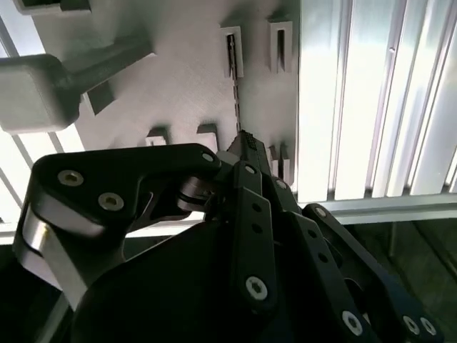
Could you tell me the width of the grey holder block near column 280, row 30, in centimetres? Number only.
1.6
